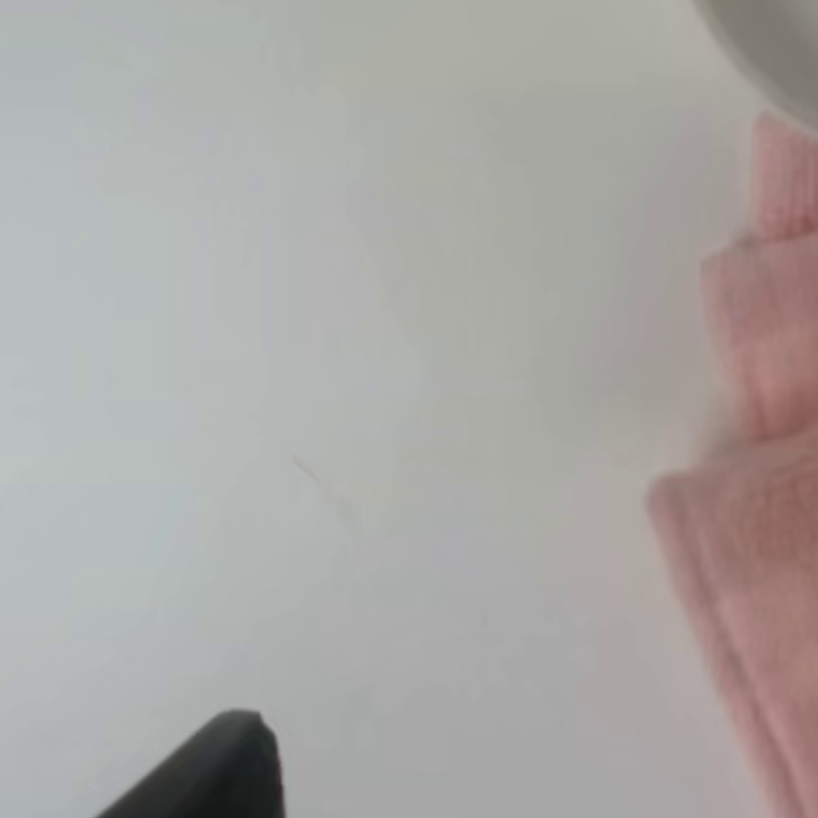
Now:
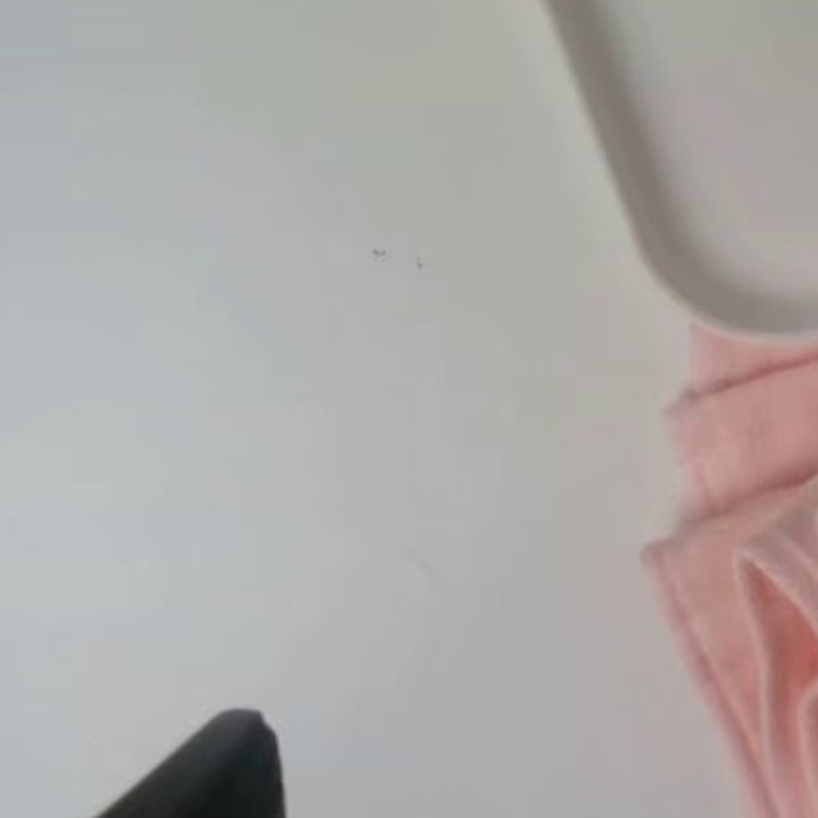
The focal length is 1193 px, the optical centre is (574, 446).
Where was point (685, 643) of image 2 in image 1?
[707, 632]
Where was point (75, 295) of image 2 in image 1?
out of view
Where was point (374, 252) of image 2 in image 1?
out of view
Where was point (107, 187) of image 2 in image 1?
out of view
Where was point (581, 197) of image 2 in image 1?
out of view
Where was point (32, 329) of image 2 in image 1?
out of view
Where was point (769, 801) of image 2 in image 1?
out of view
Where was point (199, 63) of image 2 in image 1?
out of view
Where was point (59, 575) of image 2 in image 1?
out of view
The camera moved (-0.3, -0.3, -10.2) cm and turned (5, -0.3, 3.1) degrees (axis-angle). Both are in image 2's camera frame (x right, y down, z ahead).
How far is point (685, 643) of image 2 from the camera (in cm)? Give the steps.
Same point in image 1: (707, 632)
Lens distortion: small
Without the rotation = (707, 632) rotated by (-5, 0.3, -3.1) degrees = (729, 733)
Disparity in y = 733 - 643 = 90 px
Pixels from centre = 733 - 446 = 287 px
Depth = (focal length * move down - pixels from centre * move ahead) / disparity = (1193 * (-0.3) - 287 * (-10.2)) / 90 = (-357.9 - (-2927.4)) / 90 = 2569.5 / 90 = 28.6 cm
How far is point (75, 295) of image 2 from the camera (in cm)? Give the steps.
Same point in image 1: out of view, so can't triangulate
Depth by eye: about 27.5 cm
